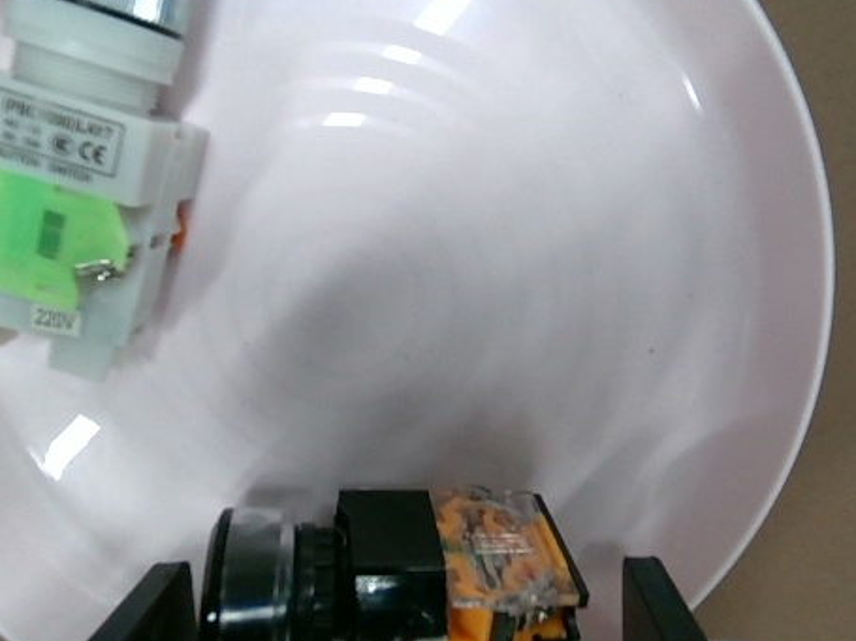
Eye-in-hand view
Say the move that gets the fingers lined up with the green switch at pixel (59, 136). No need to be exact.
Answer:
Left by 2 inches; up by 4 inches
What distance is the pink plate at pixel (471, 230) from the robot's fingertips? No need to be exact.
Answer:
About 3 inches
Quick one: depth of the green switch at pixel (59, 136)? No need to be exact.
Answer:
About 5 inches
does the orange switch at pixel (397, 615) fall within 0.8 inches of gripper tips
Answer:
No
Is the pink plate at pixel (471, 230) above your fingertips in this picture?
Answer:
Yes
